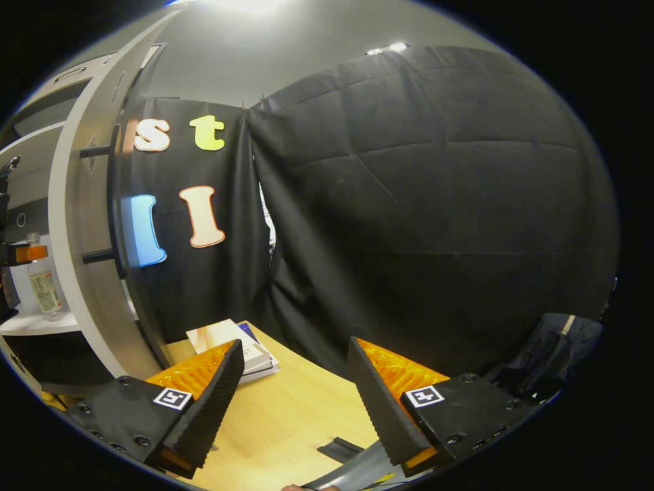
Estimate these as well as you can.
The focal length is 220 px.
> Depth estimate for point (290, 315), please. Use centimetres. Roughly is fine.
101
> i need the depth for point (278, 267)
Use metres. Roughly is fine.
1.07
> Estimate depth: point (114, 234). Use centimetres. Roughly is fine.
21
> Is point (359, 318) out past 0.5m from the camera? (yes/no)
yes
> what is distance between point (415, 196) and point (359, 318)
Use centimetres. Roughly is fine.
53
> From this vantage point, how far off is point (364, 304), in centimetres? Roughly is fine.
78
